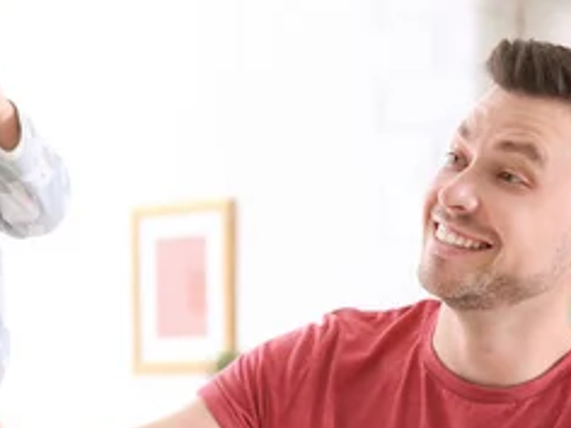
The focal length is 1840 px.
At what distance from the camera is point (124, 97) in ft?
18.3

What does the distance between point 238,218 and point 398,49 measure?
71cm

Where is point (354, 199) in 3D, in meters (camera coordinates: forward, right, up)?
(5.00, 0.19, 0.04)

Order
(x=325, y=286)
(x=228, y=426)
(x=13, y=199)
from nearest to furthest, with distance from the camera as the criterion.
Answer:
(x=13, y=199) < (x=228, y=426) < (x=325, y=286)

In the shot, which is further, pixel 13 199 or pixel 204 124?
pixel 204 124

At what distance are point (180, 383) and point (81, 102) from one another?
946 mm

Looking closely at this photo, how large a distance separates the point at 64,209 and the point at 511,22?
132 inches

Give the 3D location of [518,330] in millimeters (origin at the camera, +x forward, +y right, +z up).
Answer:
(2060, 260, -129)

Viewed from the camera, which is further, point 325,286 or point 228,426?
point 325,286

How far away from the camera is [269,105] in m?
5.22

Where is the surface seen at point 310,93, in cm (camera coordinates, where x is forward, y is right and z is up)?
(513, 7, 33)

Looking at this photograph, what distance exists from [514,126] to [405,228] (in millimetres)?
2726

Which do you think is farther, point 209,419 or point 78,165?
point 78,165

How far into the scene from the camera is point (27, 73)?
581 centimetres

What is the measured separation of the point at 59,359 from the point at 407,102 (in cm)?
148

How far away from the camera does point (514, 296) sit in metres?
2.08

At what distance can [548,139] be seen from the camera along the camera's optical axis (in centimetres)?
213

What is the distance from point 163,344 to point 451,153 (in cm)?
331

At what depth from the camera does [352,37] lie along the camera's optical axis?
5.05m

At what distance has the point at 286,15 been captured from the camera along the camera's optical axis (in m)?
5.22

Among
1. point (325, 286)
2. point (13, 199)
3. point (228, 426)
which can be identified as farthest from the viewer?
point (325, 286)

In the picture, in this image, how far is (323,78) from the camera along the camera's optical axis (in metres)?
5.11

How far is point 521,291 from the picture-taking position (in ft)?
6.83
